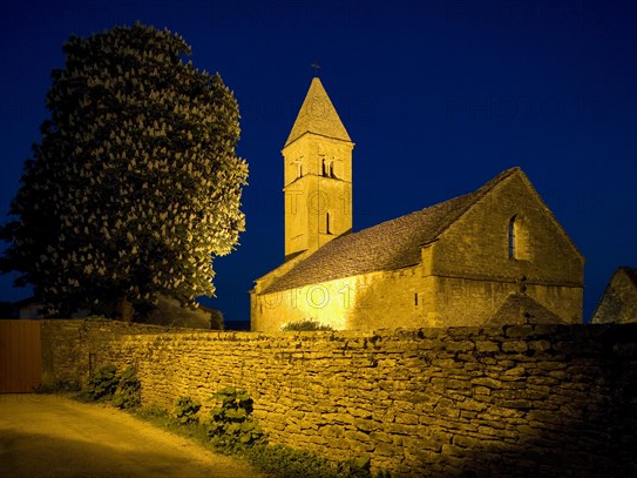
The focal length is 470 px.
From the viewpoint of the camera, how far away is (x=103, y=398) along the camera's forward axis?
14.9 meters

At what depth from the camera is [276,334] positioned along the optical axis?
9956 mm

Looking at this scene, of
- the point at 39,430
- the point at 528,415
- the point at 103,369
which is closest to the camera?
the point at 528,415

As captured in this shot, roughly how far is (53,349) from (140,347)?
456cm

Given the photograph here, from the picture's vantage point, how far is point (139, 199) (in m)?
18.2

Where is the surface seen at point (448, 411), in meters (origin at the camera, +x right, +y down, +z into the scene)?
(1.88, 2.49, 6.78)

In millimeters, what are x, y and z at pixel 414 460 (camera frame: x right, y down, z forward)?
(1454, 3350, 7095)

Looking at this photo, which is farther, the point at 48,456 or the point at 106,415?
the point at 106,415

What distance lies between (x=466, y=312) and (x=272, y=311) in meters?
17.0

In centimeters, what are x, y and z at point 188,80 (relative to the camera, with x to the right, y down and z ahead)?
(-559, -681, 2036)

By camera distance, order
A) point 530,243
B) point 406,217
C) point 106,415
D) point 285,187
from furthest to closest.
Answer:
point 285,187
point 406,217
point 530,243
point 106,415

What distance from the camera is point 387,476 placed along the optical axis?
7.38 meters

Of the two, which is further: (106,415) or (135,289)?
(135,289)

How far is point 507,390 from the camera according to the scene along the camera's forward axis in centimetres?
612

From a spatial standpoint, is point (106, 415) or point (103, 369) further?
point (103, 369)

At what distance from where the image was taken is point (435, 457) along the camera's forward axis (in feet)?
22.4

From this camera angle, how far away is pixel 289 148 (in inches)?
1721

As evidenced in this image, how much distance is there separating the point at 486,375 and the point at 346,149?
37.7 meters

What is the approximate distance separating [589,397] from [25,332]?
59.4 feet

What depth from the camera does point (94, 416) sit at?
12.6 metres

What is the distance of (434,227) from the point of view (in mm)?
23271

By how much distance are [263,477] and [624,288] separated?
85.0 ft

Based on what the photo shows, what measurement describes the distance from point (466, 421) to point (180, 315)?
26352 mm
